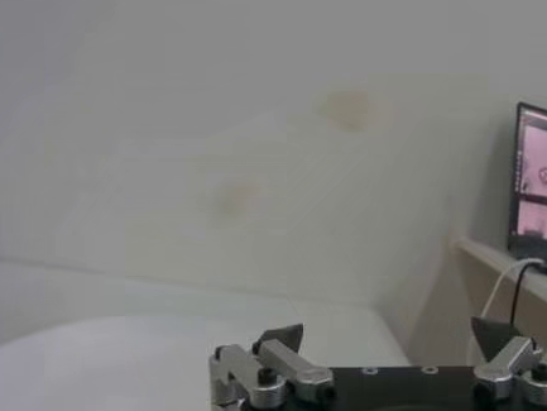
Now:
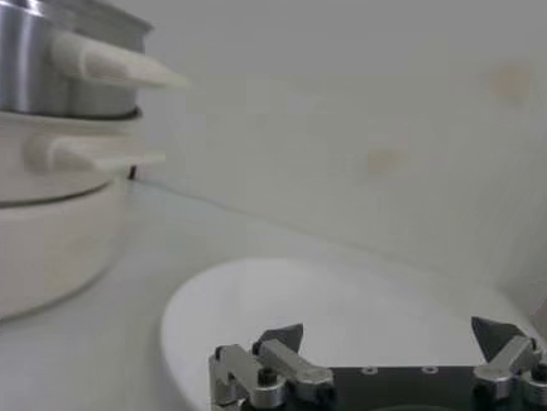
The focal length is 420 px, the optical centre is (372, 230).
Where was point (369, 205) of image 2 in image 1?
[226, 244]
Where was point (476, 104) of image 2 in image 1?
[318, 133]
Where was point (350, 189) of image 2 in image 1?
[202, 231]
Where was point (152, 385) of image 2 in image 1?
out of view
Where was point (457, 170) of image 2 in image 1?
[310, 198]
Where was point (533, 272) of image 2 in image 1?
[404, 286]
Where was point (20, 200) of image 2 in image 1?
out of view
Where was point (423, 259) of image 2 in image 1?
[292, 290]
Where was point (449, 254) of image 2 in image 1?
[317, 282]
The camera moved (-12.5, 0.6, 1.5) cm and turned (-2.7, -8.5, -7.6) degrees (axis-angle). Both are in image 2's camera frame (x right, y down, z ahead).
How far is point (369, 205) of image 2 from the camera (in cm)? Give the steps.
In image 1: (226, 244)
Lens distortion: small
Without the rotation = (226, 244) rotated by (2.7, 8.5, 7.6) degrees = (293, 209)
Parallax in x = 293 - 369 = -76 px
Pixels from centre = 293 - 372 = -79 px
Depth = (focal length * move right - pixels from centre * move ahead) / parallax = (420 * (-12.5) - (-79) * 1.5) / (-76) = (-5250 - (-118.5)) / (-76) = -5131.5 / (-76) = 67.5 cm
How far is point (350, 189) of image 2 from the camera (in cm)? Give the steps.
In image 1: (202, 231)
Lens distortion: small
Without the rotation = (202, 231) rotated by (2.7, 8.5, 7.6) degrees = (273, 194)
Parallax in x = 273 - 350 = -77 px
Pixels from centre = 273 - 372 = -99 px
Depth = (focal length * move right - pixels from centre * move ahead) / parallax = (420 * (-12.5) - (-99) * 1.5) / (-77) = (-5250 - (-148.5)) / (-77) = -5101.5 / (-77) = 66.3 cm
